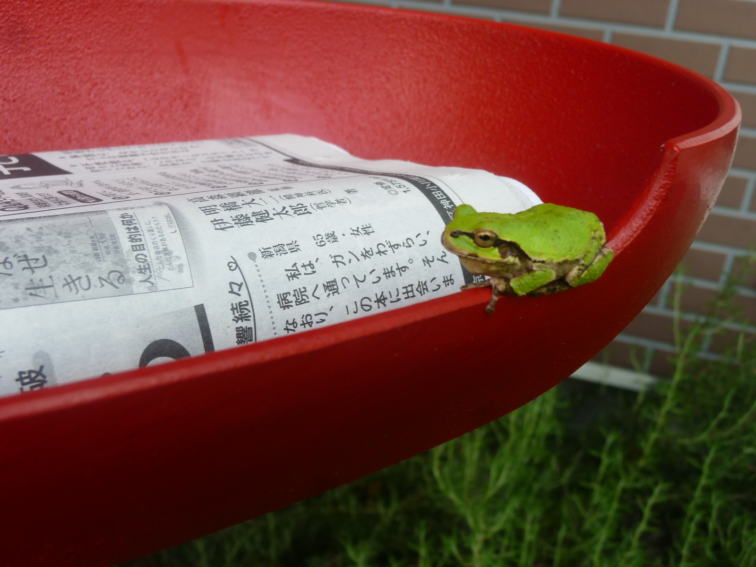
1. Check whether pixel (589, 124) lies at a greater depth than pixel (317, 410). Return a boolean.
True
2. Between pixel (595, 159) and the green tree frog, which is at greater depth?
Pixel (595, 159)
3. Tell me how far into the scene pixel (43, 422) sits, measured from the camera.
123 millimeters
